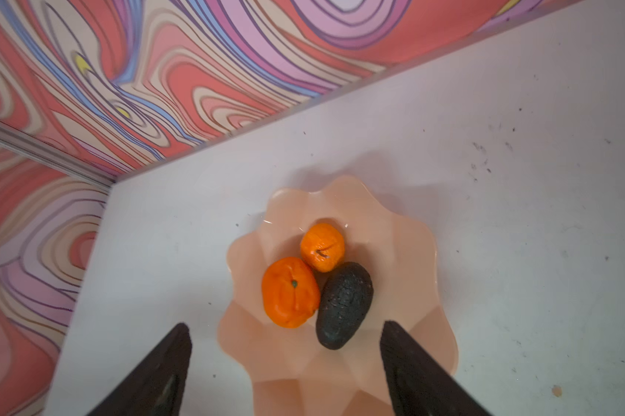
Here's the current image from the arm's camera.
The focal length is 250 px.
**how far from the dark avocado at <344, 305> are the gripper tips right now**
18.2 cm

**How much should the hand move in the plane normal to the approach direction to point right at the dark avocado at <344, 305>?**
right by 6.5 cm / down by 12.3 cm

